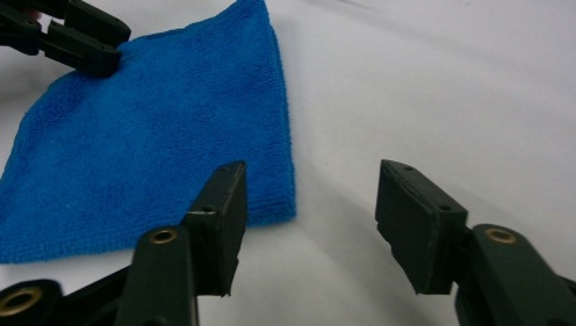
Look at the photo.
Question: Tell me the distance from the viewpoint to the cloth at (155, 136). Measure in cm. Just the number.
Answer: 17.5

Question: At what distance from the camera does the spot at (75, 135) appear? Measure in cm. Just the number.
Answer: 18.8

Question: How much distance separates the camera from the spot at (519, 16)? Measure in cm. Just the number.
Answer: 17.8

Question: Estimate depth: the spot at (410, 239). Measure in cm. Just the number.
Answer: 7.9

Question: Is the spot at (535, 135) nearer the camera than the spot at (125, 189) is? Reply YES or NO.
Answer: YES

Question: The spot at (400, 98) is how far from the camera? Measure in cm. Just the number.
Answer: 16.2

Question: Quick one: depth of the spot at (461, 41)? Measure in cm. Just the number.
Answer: 17.6

